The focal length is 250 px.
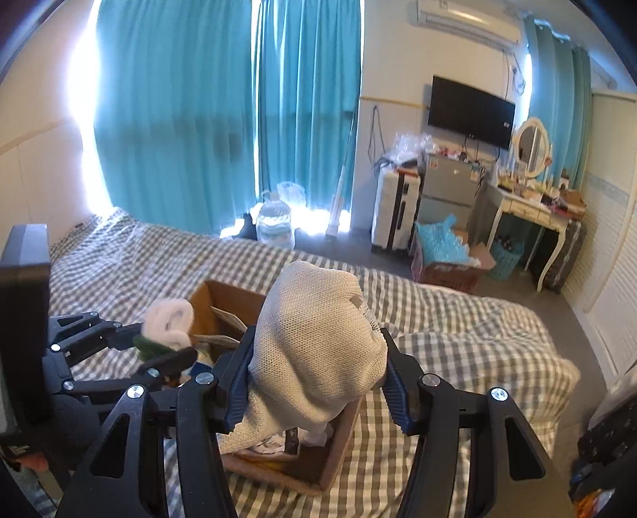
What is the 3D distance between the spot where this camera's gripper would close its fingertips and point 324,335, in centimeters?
4.8

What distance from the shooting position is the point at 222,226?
1.869m

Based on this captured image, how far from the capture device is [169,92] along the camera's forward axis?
3.144 feet

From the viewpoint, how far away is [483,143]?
1436 mm

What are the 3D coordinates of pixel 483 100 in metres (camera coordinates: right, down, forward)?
(1.257, -1.257, 1.208)

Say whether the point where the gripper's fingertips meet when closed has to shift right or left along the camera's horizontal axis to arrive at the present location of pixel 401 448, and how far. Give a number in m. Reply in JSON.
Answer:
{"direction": "right", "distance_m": 0.098}

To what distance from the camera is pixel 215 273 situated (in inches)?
17.70

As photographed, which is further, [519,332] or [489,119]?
[489,119]

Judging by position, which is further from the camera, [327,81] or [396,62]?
[327,81]

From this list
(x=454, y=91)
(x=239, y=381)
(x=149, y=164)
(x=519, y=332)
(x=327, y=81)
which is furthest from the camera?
(x=327, y=81)

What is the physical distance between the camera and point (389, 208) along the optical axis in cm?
162.1

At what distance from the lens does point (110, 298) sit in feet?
1.222

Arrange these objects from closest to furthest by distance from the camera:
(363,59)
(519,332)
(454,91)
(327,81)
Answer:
1. (519,332)
2. (454,91)
3. (363,59)
4. (327,81)

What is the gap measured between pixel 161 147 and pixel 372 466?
158.3 centimetres

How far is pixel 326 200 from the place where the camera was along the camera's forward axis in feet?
7.277

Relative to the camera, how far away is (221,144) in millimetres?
1584

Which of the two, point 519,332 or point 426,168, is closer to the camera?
point 519,332

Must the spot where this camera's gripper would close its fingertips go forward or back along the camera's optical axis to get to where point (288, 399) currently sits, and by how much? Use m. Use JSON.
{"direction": "back", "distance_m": 0.046}

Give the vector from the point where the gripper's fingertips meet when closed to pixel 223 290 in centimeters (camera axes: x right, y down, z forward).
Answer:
(-11.7, -0.8, 15.9)

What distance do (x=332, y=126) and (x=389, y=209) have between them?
0.908 meters

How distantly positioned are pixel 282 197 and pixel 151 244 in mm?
1434

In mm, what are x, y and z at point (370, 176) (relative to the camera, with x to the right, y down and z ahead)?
(440, -755, 1920)

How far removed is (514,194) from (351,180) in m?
1.363

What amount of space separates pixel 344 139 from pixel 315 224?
2.631 ft

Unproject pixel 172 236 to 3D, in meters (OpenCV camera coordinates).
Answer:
(-0.378, -0.079, 0.559)

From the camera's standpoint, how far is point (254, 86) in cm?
166.5

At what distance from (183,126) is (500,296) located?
8.048 feet
